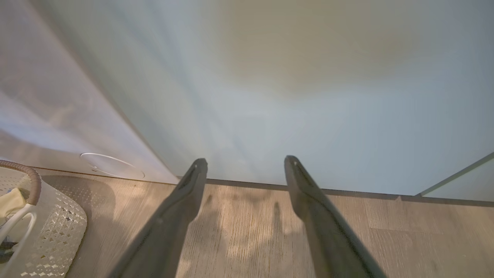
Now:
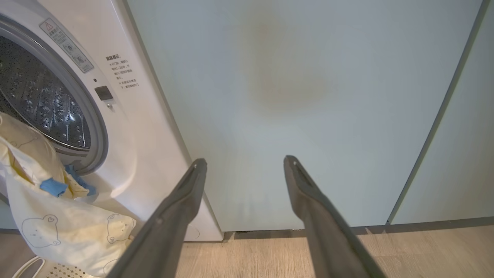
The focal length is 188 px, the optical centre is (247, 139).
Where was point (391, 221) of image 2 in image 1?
[424, 194]
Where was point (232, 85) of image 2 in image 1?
out of view
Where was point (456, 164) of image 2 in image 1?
out of view
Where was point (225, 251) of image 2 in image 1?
hidden
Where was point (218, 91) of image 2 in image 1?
out of view
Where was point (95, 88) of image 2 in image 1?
out of view
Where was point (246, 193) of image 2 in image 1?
[205, 126]
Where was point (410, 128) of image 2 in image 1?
out of view
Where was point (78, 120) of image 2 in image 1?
out of view
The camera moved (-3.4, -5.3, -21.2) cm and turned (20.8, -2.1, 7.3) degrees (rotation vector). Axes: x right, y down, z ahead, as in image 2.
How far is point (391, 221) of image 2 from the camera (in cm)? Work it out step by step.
Same point in image 1: (424, 194)
Lens distortion: too large to triangulate
Estimated depth ≈ 45.9 cm
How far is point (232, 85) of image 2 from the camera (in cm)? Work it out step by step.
Same point in image 1: out of view, so can't triangulate
Estimated depth ≈ 26.9 cm
